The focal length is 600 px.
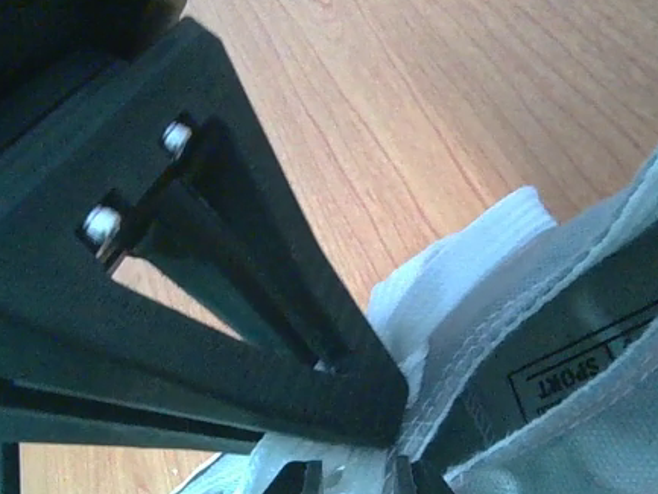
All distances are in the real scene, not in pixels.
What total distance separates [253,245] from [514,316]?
0.049m

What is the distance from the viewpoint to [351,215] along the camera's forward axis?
8.93 inches

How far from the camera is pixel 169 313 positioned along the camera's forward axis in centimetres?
8.1

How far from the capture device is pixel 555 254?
0.102 m

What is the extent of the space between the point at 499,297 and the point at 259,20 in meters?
0.256

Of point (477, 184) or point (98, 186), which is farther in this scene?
point (477, 184)

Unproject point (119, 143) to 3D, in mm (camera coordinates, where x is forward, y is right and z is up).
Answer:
(83, -28, 14)

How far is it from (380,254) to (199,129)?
0.120 metres

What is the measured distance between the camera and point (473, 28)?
0.691 ft

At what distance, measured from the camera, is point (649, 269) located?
0.412 feet

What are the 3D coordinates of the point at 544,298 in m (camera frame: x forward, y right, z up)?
(0.100, 0.037, -0.009)

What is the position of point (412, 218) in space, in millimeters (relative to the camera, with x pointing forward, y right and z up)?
(205, 29, 10)

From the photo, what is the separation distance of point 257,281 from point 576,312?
0.077 metres

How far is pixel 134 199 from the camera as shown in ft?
0.273

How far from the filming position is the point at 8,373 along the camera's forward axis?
77mm

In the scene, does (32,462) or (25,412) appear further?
(32,462)

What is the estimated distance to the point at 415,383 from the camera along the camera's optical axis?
0.114 m

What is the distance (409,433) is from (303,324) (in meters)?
0.029

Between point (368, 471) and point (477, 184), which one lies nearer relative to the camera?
point (368, 471)

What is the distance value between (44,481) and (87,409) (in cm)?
30.0

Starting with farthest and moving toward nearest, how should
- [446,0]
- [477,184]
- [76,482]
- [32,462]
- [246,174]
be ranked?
[32,462], [76,482], [446,0], [477,184], [246,174]

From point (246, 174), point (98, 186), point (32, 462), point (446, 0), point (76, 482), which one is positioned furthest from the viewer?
point (32, 462)

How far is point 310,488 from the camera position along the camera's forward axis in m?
0.081
